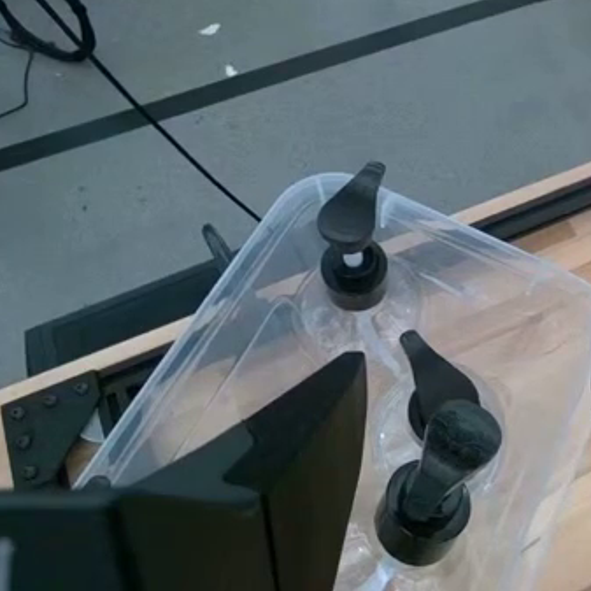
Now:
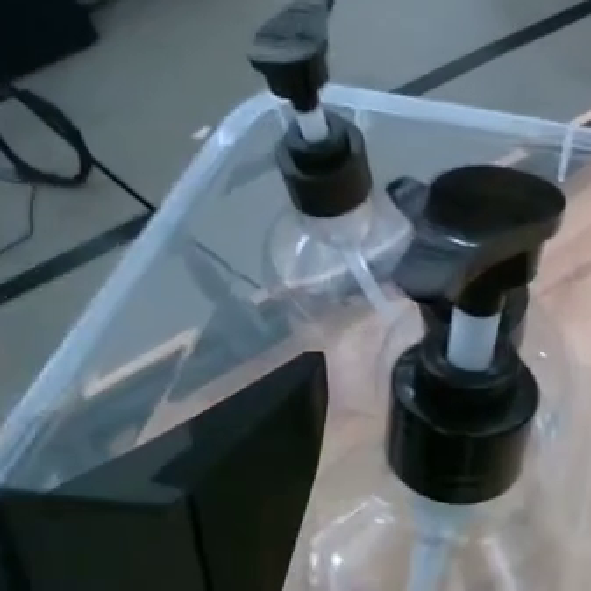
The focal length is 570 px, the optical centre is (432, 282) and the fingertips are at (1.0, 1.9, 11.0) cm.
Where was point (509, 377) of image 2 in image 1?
[452, 510]
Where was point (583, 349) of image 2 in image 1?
[528, 384]
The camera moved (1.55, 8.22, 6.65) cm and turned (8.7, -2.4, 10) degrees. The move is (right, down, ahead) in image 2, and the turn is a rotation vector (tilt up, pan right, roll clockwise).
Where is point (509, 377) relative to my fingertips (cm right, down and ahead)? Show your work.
Match in image 1: (452, 510)
Lens distortion: small
Without the rotation = (452, 510) rotated by (-8.7, 2.4, -10) degrees = (529, 609)
Disparity in y = 609 − 377 = 232 px
Pixels from centre = 609 − 282 = 327 px
Depth = (focal length × move down − pixels from centre × move ahead) / disparity = (570 × 8.22 − 327 × 6.65) / 232 = (4685.4 − 2174.55) / 232 = 2510.85 / 232 = 10.8 cm
Right of the camera = (x − centre x) × depth / focal length = (509 − 432) × 10.8 / 570 = 1.5 cm
Down from the camera = (y − centre y) × depth / focal length = (377 − 282) × 10.8 / 570 = 1.8 cm
Offset = (right, down, depth) − fingertips = (1.5, 1.8, 10.8) − (1.0, 1.9, 11.0) = (0.5, -0.1, -0.2) cm
Between the fingers? yes
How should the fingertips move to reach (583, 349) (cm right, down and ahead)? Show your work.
Match in image 1: (528, 384)
Lens distortion: small
Without the rotation = (528, 384) rotated by (-8.7, 2.4, -10) degrees = (582, 456)
Disparity in y = 456 − 349 = 107 px
Pixels from centre = 456 − 282 = 174 px
Depth = (focal length × move down − pixels from centre × move ahead) / disparity = (570 × 8.22 − 174 × 6.65) / 107 = (4685.4 − 1157.1) / 107 = 3528.3 / 107 = 33.0 cm
Right of the camera = (x − centre x) × depth / focal length = (583 − 432) × 33.0 / 570 = 8.7 cm
Down from the camera = (y − centre y) × depth / focal length = (349 − 282) × 33.0 / 570 = 3.9 cm
Offset = (right, down, depth) − fingertips = (8.7, 3.9, 33.0) − (1.0, 1.9, 11.0) = (7.7, 2.0, 22.0) cm
Between the fingers? no
